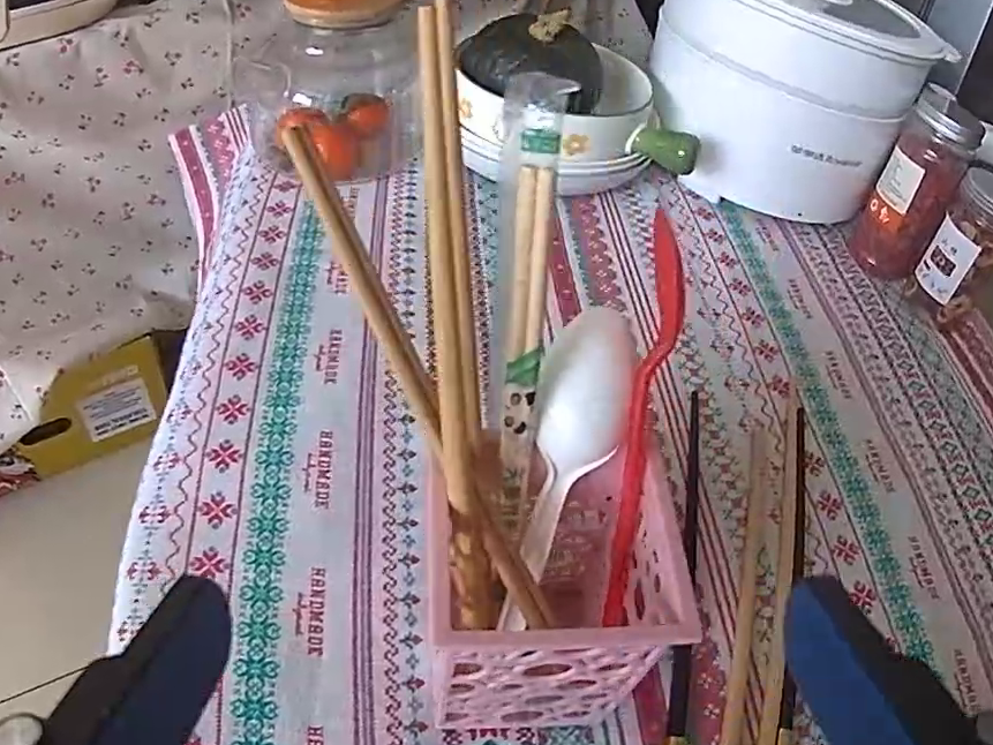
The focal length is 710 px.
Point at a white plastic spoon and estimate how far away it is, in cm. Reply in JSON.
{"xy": [582, 404], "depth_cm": 21.8}
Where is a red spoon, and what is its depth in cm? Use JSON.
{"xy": [639, 437], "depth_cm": 22.1}
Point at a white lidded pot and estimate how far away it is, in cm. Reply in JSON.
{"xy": [802, 92], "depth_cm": 42.7}
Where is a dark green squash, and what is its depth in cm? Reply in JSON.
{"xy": [531, 52], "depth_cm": 43.7}
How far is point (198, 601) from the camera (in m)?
0.098
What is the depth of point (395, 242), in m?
0.436
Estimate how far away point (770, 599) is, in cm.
30.6
